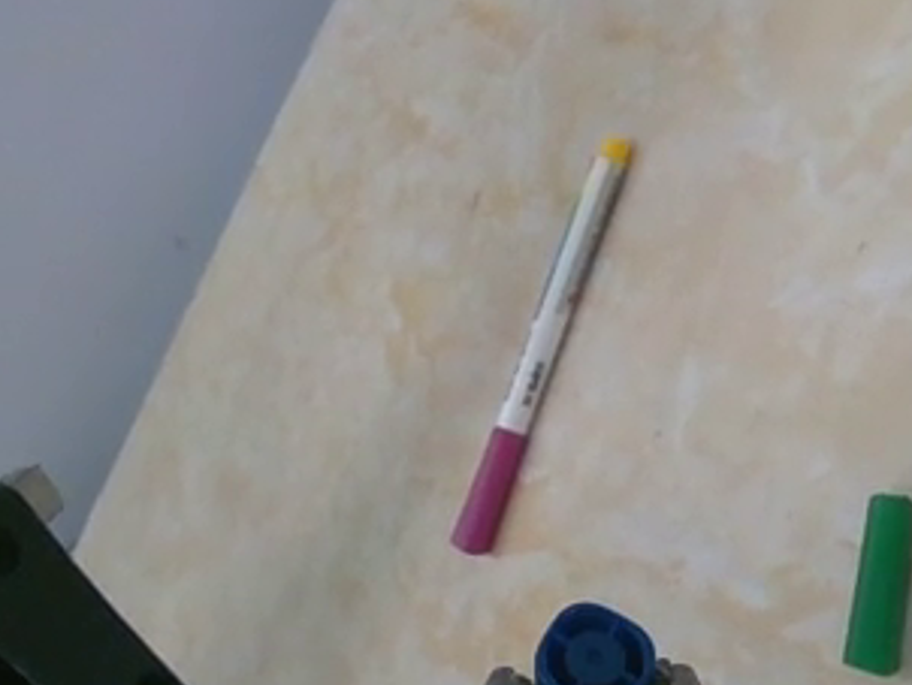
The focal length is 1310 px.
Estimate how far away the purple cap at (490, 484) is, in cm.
42.3
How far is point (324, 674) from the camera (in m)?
0.480
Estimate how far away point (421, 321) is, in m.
0.495
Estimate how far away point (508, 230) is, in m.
0.466
